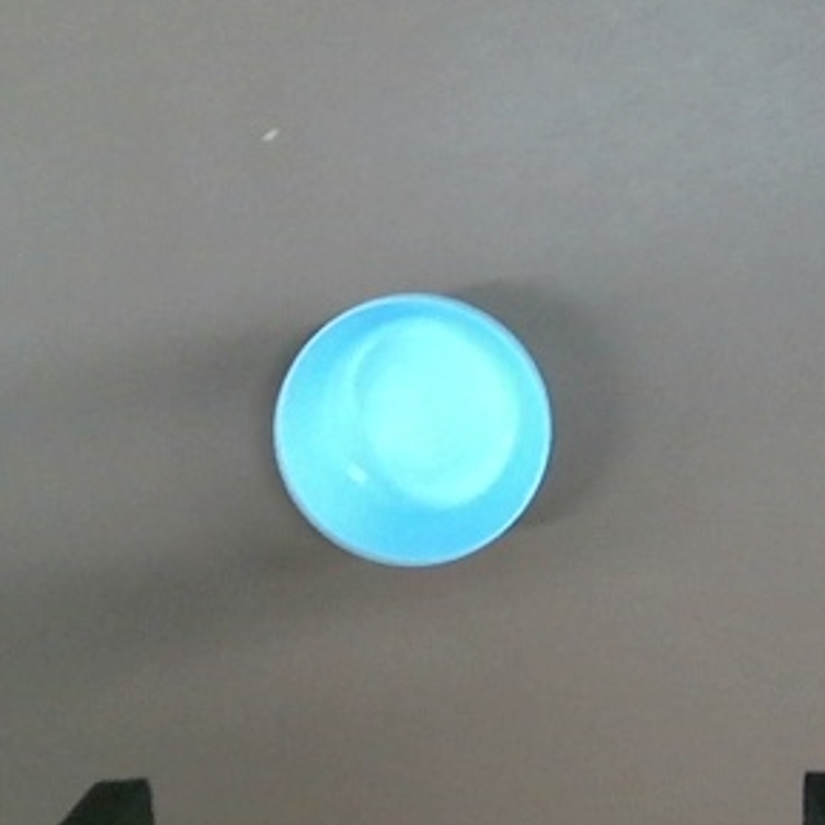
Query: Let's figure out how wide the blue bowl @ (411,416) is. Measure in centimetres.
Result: 12.6
